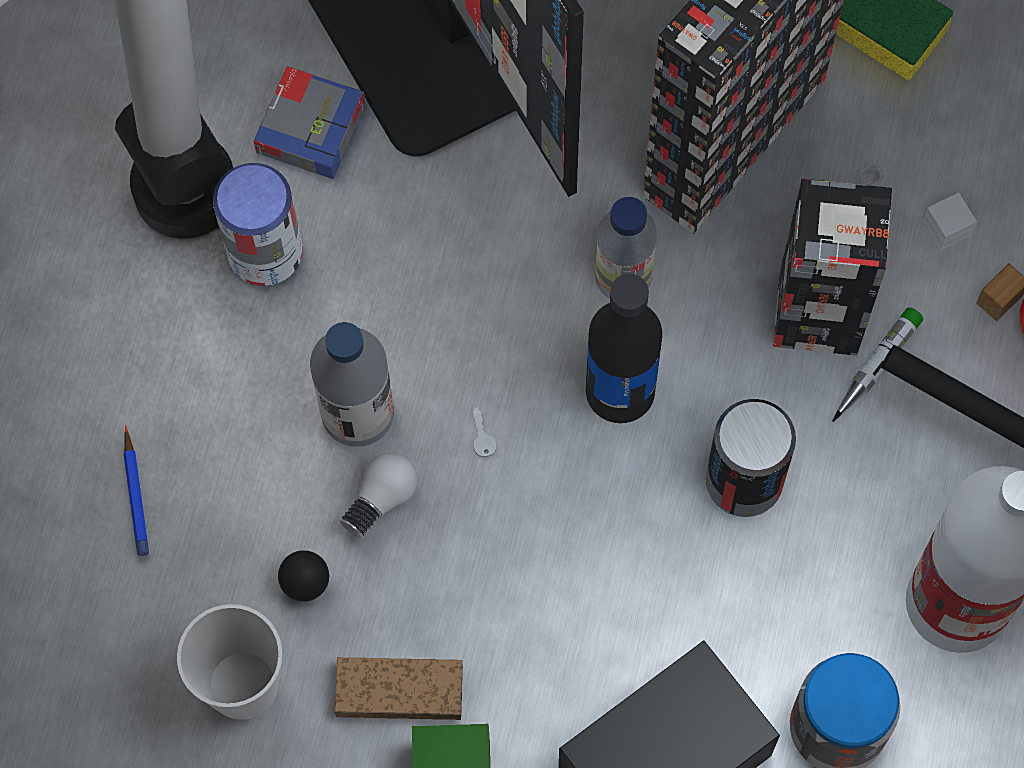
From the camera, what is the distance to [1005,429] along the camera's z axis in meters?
2.166

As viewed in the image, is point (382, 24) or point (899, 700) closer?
point (899, 700)

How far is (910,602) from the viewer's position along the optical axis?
86.55 inches

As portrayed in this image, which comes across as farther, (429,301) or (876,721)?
(429,301)

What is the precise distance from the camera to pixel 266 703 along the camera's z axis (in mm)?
2161

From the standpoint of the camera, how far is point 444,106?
2.368 m

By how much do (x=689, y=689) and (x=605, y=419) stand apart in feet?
0.901

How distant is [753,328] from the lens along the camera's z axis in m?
2.305

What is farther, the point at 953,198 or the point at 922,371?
the point at 953,198

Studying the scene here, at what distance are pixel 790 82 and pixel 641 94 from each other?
0.540 ft

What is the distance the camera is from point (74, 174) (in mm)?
2359

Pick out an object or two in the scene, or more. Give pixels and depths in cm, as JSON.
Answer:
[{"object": "ball", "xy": [303, 576], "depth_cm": 219.0}, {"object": "block", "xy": [1002, 292], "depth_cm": 227.7}]

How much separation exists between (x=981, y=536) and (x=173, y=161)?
74.0cm

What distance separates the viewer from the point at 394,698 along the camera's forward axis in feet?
7.142

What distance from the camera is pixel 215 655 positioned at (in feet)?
7.178

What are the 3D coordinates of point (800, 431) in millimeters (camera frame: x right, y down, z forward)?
(247, 41, 2273)

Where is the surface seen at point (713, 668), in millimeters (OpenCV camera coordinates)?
(161, 227, 2120)

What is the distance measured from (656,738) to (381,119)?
0.623 meters
